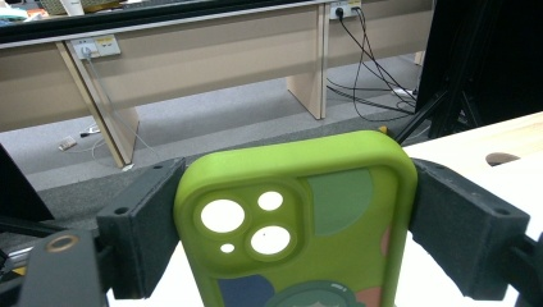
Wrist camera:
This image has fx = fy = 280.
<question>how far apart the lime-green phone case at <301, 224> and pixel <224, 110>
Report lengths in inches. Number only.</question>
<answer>79.7</answer>
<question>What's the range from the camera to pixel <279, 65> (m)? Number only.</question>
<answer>1.560</answer>
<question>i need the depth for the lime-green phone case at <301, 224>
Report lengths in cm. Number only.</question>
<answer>7.5</answer>
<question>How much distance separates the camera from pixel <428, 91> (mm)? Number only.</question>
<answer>1323</answer>
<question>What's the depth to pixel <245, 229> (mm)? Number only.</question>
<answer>74</answer>
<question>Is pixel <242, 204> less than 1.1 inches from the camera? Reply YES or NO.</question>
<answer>NO</answer>
